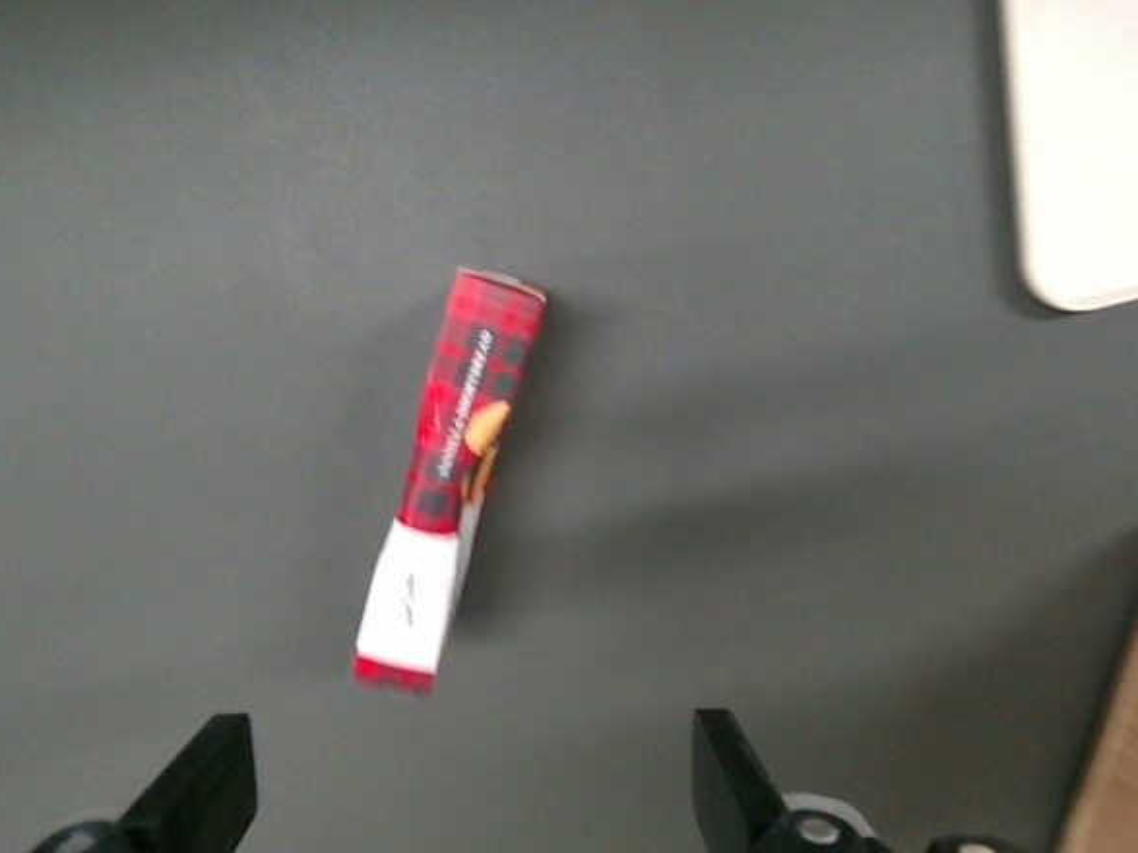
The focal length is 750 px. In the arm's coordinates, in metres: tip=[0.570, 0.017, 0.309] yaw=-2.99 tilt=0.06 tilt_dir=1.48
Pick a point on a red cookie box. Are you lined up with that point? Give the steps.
Red cookie box: pixel (450, 483)
Where the gripper would land: (507, 451)
Error right in the image: about -0.022 m
Error up in the image: about 0.006 m, ignoring height (the point only appears below the landing spot because of the viewpoint)
Image right, in the arm's axes = (cos(yaw), sin(yaw)) = (cos(-2.99), sin(-2.99)) = (-0.989, -0.151)
Image up, in the arm's axes = (-sin(yaw), cos(yaw)) = (0.151, -0.989)
Move = error right * image right + error up * image up = -0.022 * (-0.989, -0.151) + 0.006 * (0.151, -0.989) = (0.023, -0.003) m
Target = tip + move = (0.570, 0.017) + (0.023, -0.003) = (0.593, 0.014) m
Length of the move = sqrt(0.023^2 + (-0.003)^2) = 0.023 m
Lined up (within 0.02 m)? 0.023 >= 0.02, so no
